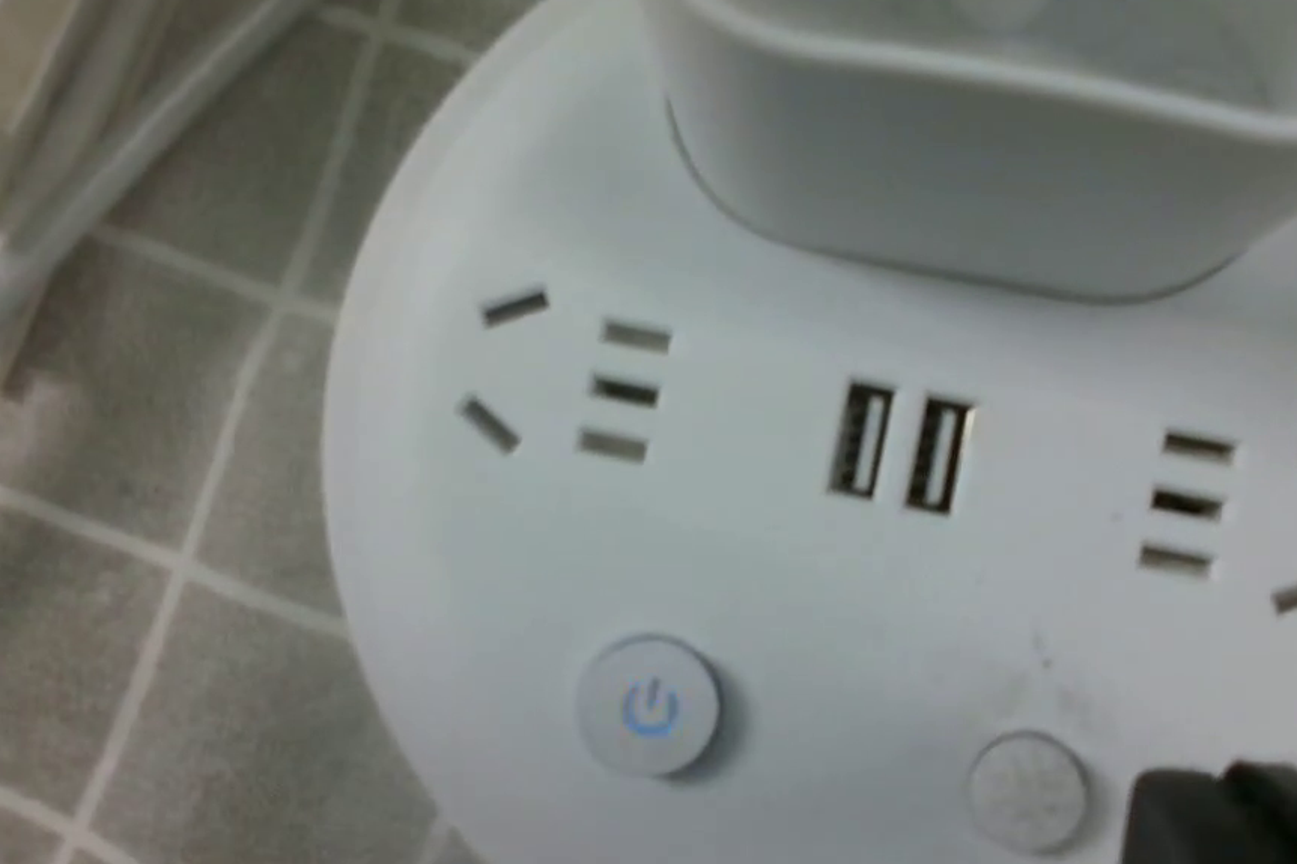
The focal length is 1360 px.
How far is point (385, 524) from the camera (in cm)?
15.4
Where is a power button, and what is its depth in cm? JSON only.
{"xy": [649, 706], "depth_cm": 14.8}
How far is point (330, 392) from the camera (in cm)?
15.5
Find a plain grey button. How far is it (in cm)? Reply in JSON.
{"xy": [1026, 792], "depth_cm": 14.6}
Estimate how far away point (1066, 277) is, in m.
0.145
